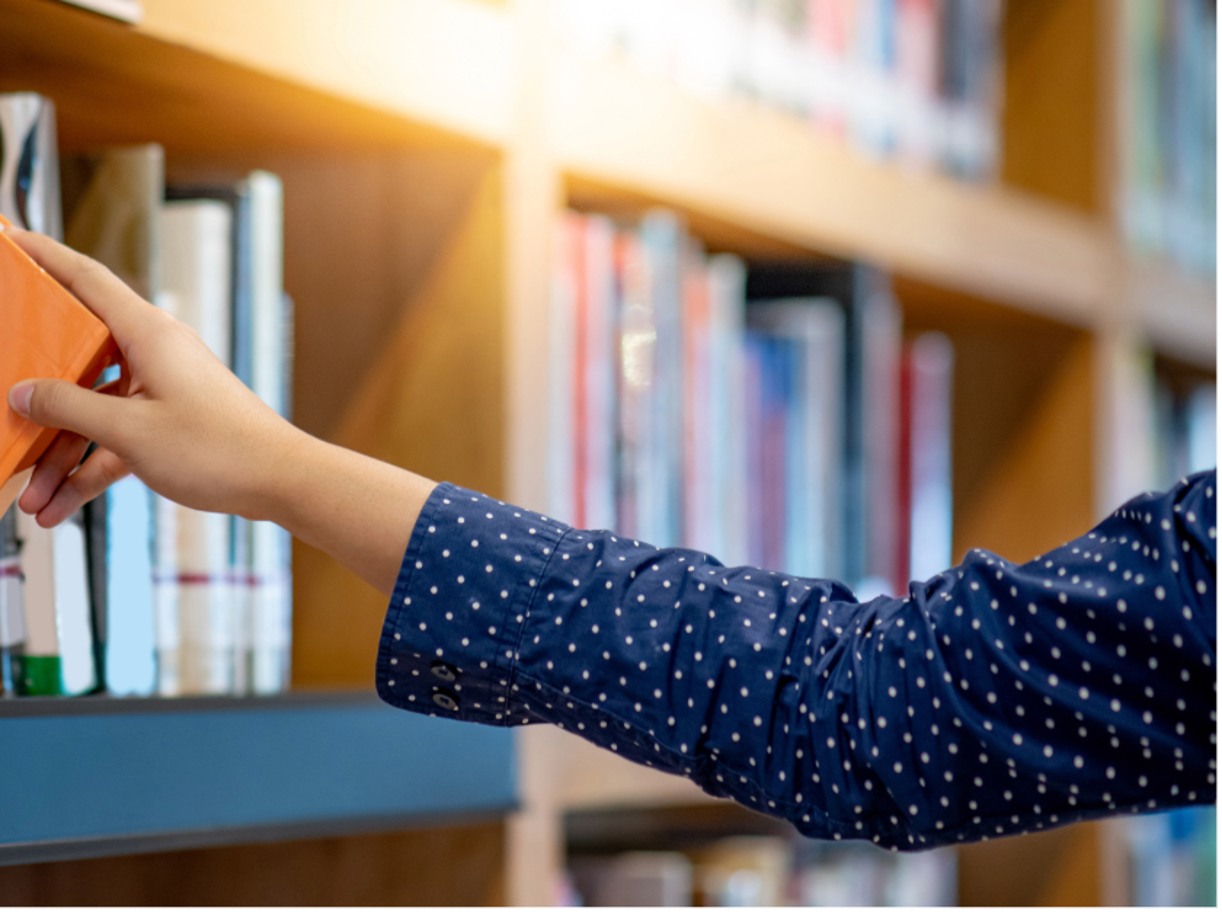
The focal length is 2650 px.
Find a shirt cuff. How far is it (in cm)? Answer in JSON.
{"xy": [463, 606], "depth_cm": 115.4}
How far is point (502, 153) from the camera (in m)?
1.505
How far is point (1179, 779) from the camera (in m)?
1.082
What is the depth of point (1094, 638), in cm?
107.4
